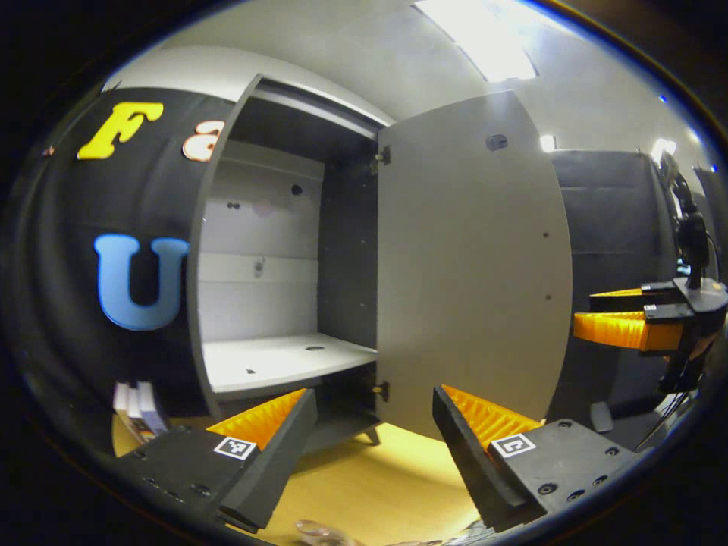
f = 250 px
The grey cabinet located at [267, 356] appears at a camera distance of 439 millimetres.
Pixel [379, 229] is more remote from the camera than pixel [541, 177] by 255 millimetres.
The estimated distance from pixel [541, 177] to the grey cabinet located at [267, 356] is 606 millimetres.
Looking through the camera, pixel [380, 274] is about 510 millimetres away.
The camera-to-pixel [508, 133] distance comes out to 290 millimetres.
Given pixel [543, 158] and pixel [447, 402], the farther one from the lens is pixel [543, 158].
